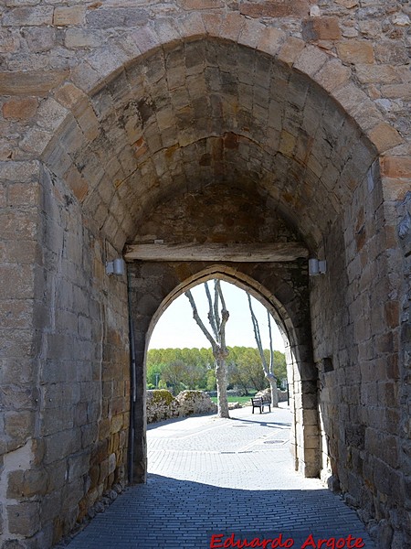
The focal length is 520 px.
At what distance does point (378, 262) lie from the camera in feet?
10.8

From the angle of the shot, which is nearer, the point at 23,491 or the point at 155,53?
the point at 23,491

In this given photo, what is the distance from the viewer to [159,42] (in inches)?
137

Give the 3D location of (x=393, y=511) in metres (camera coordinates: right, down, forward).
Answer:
(1.12, 1.42, 3.08)

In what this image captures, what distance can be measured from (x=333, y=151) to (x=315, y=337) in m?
2.46

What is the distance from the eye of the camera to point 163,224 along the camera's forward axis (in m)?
5.91

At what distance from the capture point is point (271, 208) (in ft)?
19.6

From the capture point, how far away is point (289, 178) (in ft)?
16.3

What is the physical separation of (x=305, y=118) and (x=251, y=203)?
2.18m

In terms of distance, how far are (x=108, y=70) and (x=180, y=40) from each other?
21.2 inches

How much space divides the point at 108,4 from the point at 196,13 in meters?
0.62

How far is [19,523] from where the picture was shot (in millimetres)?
2848

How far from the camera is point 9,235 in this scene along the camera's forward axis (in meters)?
3.13

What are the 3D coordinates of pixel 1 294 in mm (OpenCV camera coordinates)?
(-1212, 117, 3059)

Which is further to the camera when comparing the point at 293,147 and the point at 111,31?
the point at 293,147

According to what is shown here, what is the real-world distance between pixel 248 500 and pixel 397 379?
231 centimetres

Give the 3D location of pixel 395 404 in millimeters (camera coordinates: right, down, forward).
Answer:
(1120, 765, 3029)

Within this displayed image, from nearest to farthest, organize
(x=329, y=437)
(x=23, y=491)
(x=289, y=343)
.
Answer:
(x=23, y=491)
(x=329, y=437)
(x=289, y=343)

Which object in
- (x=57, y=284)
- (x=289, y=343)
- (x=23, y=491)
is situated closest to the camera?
(x=23, y=491)

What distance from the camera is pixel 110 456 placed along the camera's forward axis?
4.70m

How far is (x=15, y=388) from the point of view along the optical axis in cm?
295

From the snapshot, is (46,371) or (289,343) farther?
(289,343)

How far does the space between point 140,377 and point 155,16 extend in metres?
3.70
